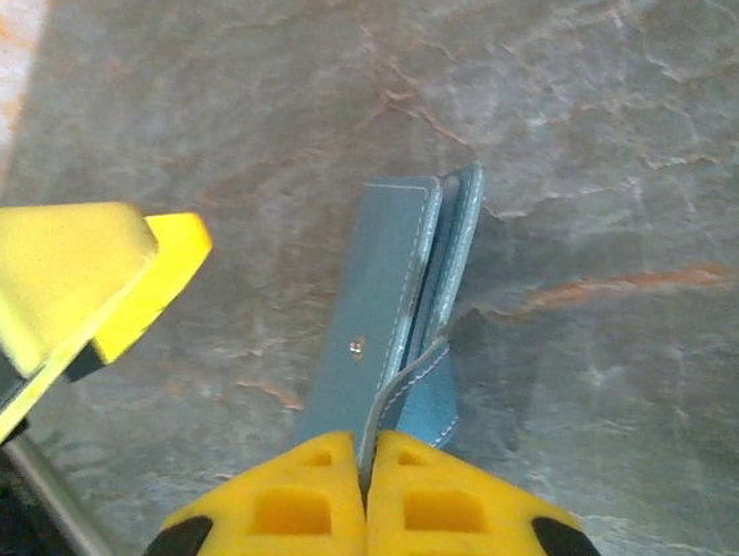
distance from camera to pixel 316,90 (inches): 9.2
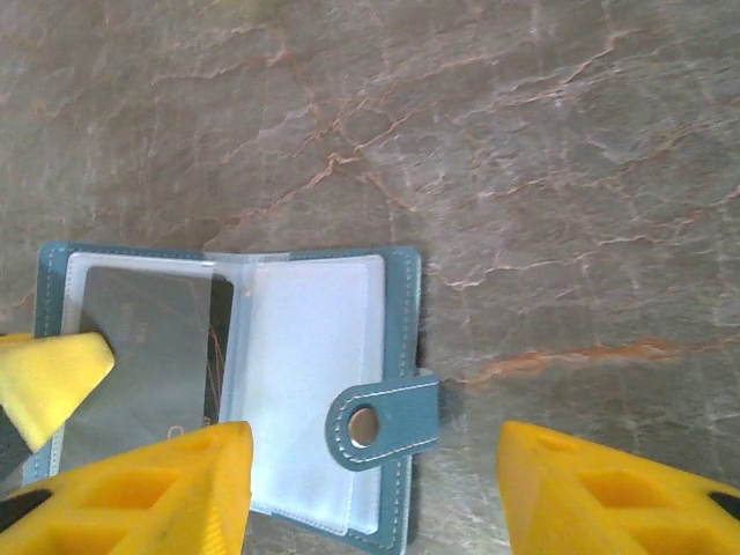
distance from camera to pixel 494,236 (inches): 5.9
